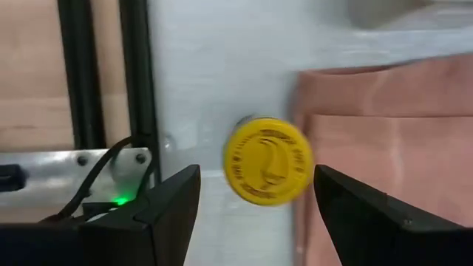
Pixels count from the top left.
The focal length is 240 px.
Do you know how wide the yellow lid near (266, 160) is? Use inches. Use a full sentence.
In reality, the yellow lid near (266, 160) is 1.9 inches wide.
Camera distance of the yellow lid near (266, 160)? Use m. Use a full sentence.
The estimated depth of the yellow lid near (266, 160) from the camera is 0.128 meters.
